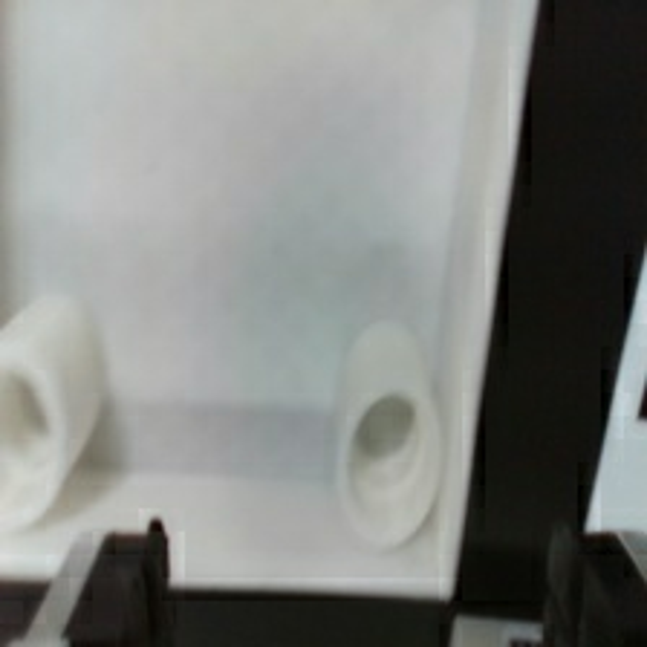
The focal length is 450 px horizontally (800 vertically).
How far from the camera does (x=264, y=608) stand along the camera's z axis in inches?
7.28

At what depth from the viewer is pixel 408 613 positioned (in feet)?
0.62

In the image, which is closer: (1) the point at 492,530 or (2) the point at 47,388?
(2) the point at 47,388

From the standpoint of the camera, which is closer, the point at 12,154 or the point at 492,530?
the point at 12,154

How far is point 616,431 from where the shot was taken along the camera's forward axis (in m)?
0.18

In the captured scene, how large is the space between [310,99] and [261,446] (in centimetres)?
7.4

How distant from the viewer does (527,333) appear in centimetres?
16.9

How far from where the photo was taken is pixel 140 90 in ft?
0.49

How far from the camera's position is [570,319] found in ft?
0.55

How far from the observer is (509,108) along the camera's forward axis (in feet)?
0.51

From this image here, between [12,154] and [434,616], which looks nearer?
[12,154]

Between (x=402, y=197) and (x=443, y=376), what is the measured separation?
41 millimetres

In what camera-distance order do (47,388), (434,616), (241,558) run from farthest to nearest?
(434,616), (241,558), (47,388)

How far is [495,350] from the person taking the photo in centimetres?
17.0

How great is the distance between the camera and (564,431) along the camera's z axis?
0.18 meters

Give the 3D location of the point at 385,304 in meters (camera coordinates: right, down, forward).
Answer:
(0.021, -0.003, 0.167)

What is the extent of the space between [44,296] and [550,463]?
0.19 m

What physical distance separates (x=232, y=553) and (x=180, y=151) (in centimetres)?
8.2

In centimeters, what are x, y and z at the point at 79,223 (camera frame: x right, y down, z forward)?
(-8.3, -1.8, 15.3)

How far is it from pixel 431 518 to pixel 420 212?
6.3 centimetres

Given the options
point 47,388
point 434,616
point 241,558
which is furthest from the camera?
point 434,616

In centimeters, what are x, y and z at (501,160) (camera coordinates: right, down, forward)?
(6.0, -3.1, 15.8)

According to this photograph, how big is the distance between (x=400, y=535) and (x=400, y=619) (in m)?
0.04
